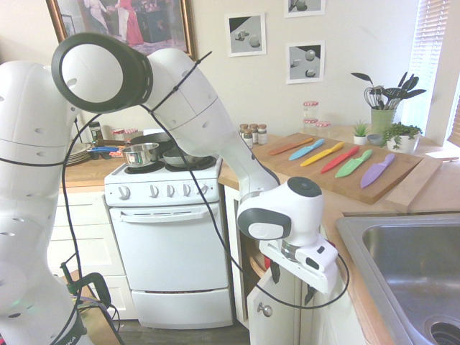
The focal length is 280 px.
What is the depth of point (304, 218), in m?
0.55
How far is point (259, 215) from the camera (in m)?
0.55
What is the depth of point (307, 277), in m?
0.64
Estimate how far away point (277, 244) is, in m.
0.67
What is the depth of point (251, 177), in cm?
64.3
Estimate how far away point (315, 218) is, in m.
0.56
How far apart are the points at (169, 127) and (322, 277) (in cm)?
44.4
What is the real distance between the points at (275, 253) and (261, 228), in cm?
16.9
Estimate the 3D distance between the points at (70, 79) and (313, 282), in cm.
60.2
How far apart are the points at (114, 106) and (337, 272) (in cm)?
54.8
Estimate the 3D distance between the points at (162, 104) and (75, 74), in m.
0.13
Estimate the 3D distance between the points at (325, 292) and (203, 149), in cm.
41.8
